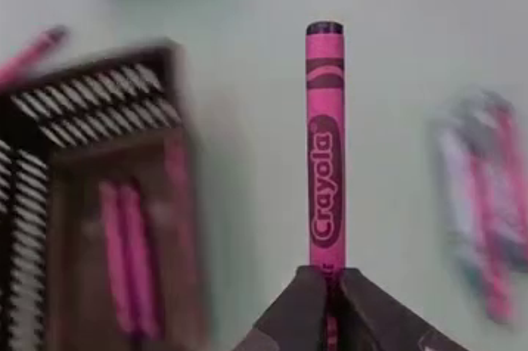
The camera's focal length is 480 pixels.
Next: overall length of the purple crayon.
A: 0.05m
B: 0.09m
C: 0.02m
D: 0.03m
Answer: A
